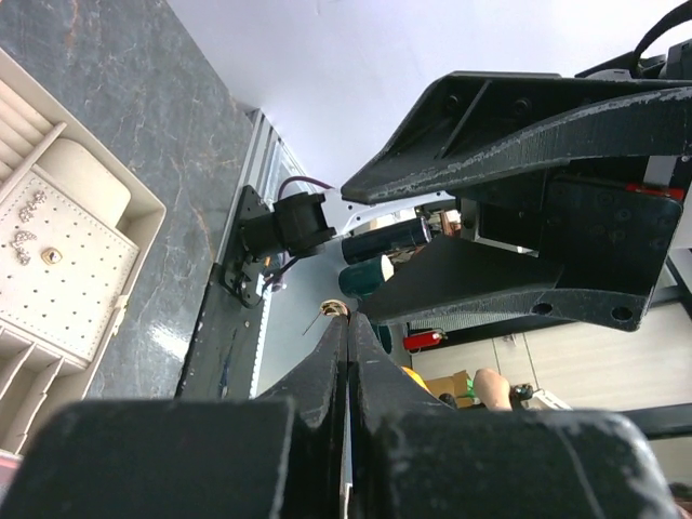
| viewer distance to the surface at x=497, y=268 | 7.8 inches |
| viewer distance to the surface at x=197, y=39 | 27.7 inches |
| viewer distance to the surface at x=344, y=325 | 4.9 inches |
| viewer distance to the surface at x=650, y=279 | 7.1 inches |
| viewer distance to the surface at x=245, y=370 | 22.4 inches |
